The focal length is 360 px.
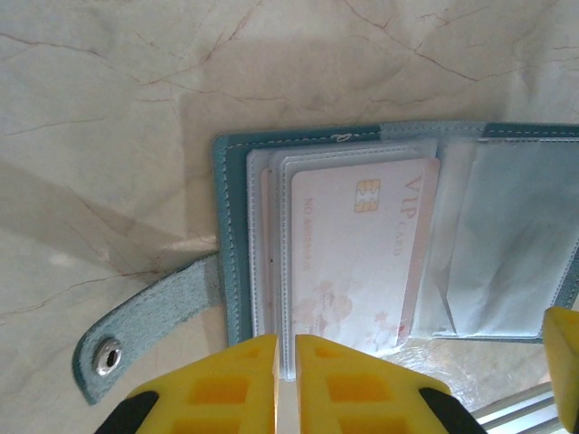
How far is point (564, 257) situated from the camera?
0.145m

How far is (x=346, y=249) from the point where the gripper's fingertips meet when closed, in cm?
4.7

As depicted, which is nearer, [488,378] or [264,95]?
[264,95]

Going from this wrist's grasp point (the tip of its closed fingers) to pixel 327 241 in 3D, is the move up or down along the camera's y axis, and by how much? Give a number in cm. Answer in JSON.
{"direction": "up", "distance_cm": 2.7}

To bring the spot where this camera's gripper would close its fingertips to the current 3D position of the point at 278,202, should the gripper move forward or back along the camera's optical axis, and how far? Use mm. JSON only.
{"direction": "forward", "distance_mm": 21}

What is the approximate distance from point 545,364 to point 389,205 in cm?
20.6

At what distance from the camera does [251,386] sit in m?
0.066

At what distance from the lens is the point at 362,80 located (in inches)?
4.59

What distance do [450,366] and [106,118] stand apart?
210 millimetres

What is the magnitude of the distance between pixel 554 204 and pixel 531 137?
3.2cm

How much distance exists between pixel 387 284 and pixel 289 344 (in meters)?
0.045

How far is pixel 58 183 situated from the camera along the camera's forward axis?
10.0 cm

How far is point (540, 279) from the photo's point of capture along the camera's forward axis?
0.492 feet

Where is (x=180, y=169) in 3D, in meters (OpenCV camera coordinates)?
(-0.032, -0.015, 0.110)

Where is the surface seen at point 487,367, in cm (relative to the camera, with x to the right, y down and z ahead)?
(12.4, 9.1, 21.4)

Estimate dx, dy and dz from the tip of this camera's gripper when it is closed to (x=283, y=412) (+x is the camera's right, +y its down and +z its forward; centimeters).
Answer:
(-0.1, 5.9, 7.8)

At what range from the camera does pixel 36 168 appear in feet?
0.318

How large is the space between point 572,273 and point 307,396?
145 millimetres

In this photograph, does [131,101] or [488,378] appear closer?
[131,101]

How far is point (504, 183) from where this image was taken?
0.435 feet

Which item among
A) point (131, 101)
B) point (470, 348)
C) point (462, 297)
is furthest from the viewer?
point (470, 348)

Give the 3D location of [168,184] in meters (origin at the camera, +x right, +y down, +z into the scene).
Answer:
(-0.036, -0.010, 0.110)

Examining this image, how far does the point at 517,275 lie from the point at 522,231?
0.021 meters

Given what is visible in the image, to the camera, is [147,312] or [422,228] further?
[422,228]

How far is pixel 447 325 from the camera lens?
0.162 m

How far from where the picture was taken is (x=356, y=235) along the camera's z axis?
0.415 feet

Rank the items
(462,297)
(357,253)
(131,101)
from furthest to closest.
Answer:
(462,297)
(357,253)
(131,101)
